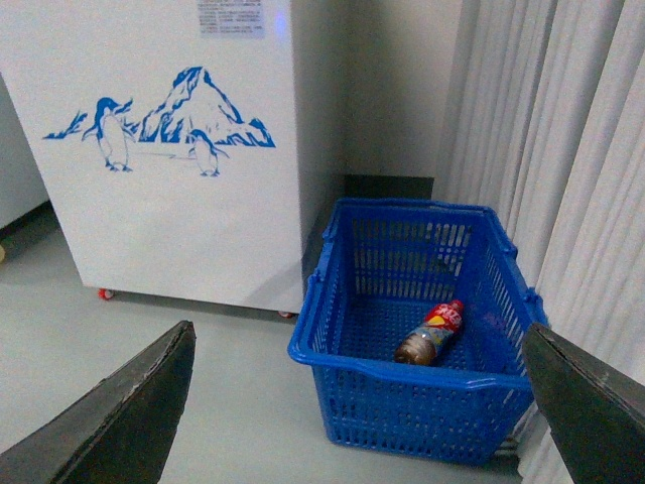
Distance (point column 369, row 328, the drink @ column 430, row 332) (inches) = 5.4
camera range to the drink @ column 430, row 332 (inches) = 29.3
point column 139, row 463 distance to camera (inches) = 3.0
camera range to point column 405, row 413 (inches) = 21.8
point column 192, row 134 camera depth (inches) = 25.1
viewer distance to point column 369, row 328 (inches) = 32.8
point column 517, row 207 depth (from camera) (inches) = 25.1
